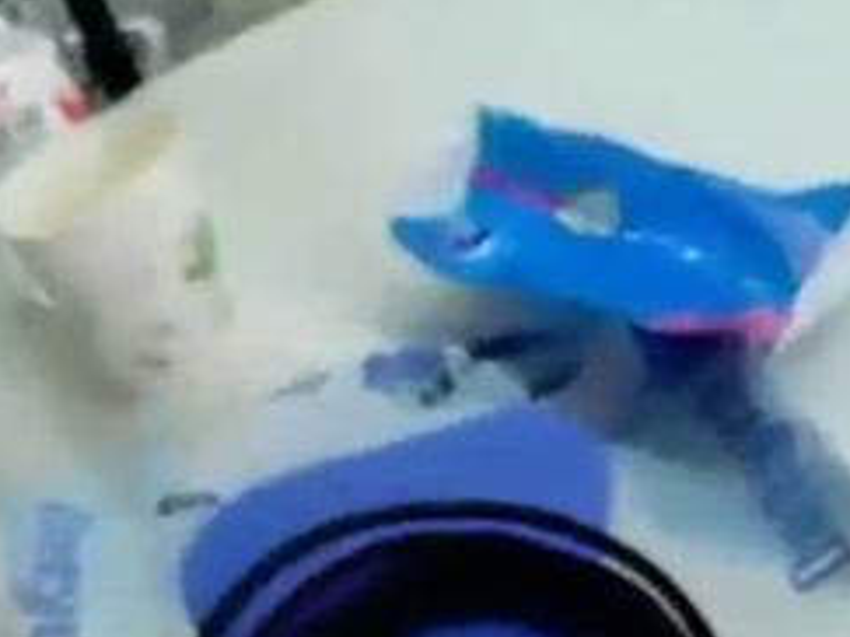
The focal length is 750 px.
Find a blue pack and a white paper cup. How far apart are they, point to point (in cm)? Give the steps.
Blue pack: pixel (571, 215), depth ≈ 21.3 cm
White paper cup: pixel (99, 215), depth ≈ 18.7 cm
Gap in the image plane ≈ 13.5 cm
Depth gap = 21.3 − 18.7 = 2.6 cm
Total distance = √(gap in the image plane² + depth gap²) = √(13.5² + 2.6²) = 13.7 cm
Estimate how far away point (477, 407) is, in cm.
20.1
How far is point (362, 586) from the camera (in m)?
0.160
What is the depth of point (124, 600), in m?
0.185
